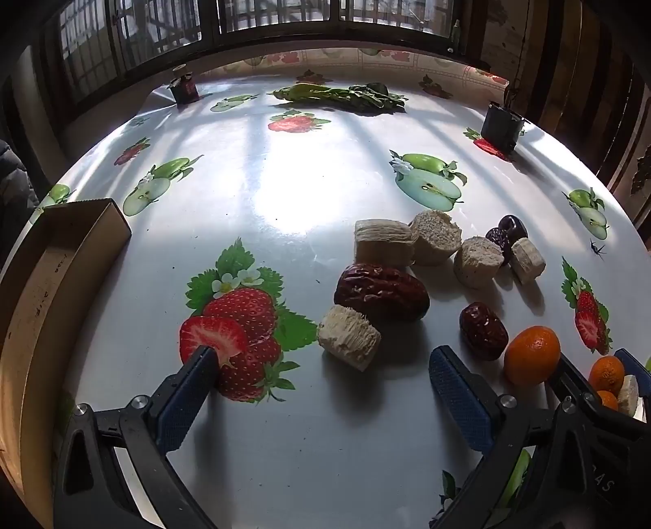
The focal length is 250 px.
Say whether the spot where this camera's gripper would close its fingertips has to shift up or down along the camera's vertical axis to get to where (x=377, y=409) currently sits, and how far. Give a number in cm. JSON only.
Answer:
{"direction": "down", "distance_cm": 2.5}

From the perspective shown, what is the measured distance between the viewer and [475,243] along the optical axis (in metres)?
0.127

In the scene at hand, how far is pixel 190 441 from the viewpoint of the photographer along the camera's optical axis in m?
0.085

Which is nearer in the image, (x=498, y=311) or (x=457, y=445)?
(x=457, y=445)

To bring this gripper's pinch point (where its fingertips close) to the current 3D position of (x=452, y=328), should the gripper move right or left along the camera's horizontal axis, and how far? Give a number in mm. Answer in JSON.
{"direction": "right", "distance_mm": 68}

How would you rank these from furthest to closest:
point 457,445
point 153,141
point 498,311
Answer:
point 153,141
point 498,311
point 457,445

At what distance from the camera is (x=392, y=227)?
0.123m

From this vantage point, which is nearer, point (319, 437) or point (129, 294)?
point (319, 437)

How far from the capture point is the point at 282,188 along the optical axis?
0.595 feet

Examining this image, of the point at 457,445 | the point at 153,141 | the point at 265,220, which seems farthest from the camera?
the point at 153,141

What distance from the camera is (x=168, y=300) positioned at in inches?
5.02

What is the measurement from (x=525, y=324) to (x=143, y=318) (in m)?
0.234

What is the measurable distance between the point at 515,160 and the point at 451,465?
35.4 centimetres

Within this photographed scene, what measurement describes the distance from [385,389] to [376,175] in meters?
0.160

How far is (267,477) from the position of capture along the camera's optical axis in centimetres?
7.9

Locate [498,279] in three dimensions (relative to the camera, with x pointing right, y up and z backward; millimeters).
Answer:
(113, -3, -135)

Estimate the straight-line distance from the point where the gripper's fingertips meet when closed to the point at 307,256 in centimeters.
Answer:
4.8

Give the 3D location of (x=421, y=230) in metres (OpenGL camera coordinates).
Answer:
(0.053, 0.024, -0.128)

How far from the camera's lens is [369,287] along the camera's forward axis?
0.344 feet

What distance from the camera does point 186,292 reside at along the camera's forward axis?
0.428 ft

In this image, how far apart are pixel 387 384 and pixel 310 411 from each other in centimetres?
3.6

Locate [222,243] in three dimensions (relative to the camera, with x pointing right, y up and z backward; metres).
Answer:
(-0.065, 0.020, -0.151)

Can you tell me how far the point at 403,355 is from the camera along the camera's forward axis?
0.365 ft

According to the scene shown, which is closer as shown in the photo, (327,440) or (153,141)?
(327,440)

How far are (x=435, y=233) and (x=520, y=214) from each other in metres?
0.131

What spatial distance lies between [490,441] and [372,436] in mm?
53

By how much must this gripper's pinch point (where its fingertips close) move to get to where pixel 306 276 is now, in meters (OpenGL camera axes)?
(-0.009, 0.034, -0.006)
